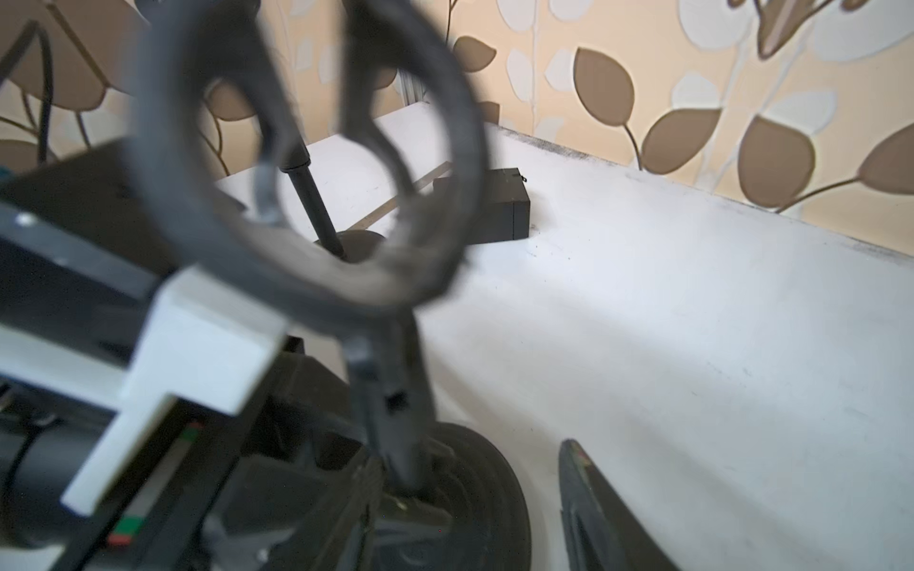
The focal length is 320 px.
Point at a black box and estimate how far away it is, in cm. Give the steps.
Location: (506, 211)
Edge pixels: (499, 169), (499, 241)
Span in the image = 241 − 169 = 72 px
Actual span ≈ 7.8 cm
Distance = focal length × actual span / span in the image = 320 × 7.8 / 72 = 34.7 cm
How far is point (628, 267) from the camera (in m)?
0.32
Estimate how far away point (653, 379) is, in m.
0.24
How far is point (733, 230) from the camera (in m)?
0.35
